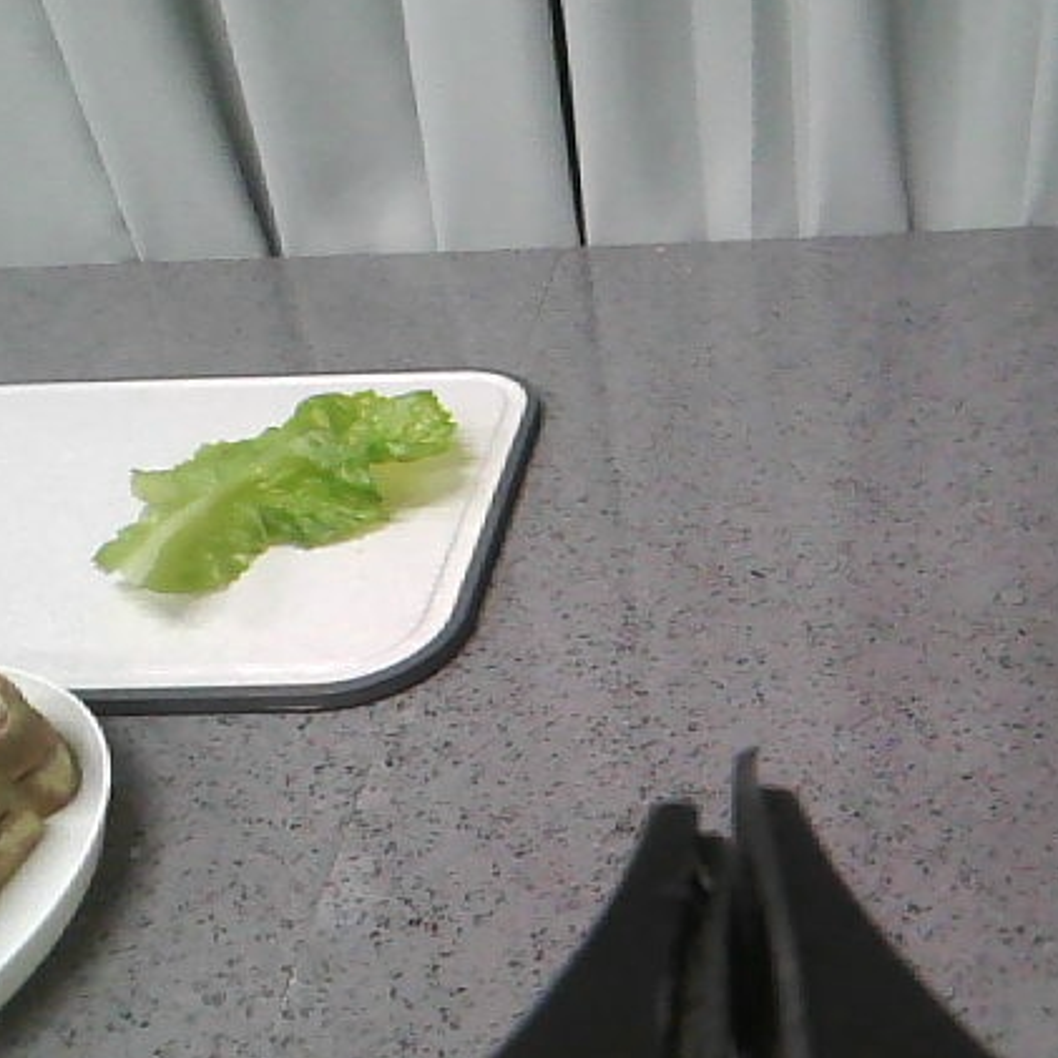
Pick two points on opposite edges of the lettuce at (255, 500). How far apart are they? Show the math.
Real size ≈ 15.0 cm
Edges: (100, 566), (452, 418)
Apparent size = √((452 - 100)² + (566 - 418)²) = 382 px
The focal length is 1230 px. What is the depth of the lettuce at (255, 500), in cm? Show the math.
Distance from the camera = focal length × real size / apparent size = 1230 × 15.0 / 382 = 48.3 cm
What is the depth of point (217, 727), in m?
0.415
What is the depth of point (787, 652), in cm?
42.9
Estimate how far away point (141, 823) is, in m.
0.380
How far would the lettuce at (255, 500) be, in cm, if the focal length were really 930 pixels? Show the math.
Distance from the camera = focal length × real size / apparent size = 930 × 15.0 / 382 = 36.5 cm
